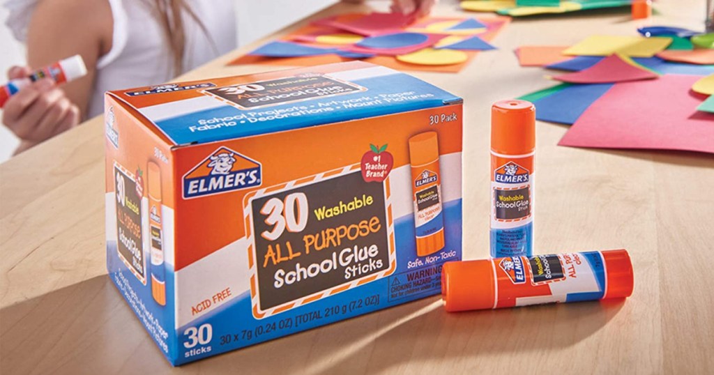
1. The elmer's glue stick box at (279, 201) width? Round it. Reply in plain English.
13 cm wide.
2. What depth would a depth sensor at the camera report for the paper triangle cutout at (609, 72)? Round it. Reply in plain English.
Somewhere near 92 cm.
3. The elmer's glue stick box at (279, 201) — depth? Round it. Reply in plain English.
Around 55 cm.
